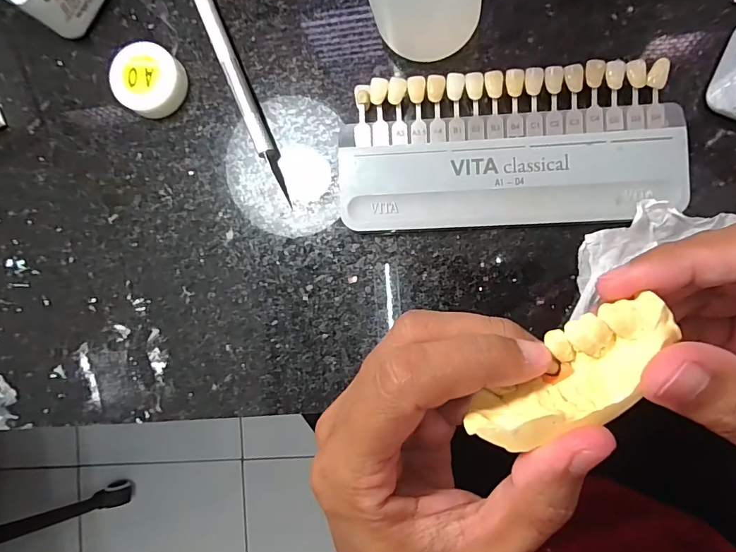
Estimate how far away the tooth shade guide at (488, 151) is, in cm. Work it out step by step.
Edge pixels: (338, 153), (688, 138)
Real size ~ 15.4 cm
Apparent size = sqrt((688 - 338)**2 + (153 - 138)**2) = 350 px
Focal length ~ 430 px
Depth = focal length * real size / apparent size = 430 * 15.4 / 350 = 18.9 cm
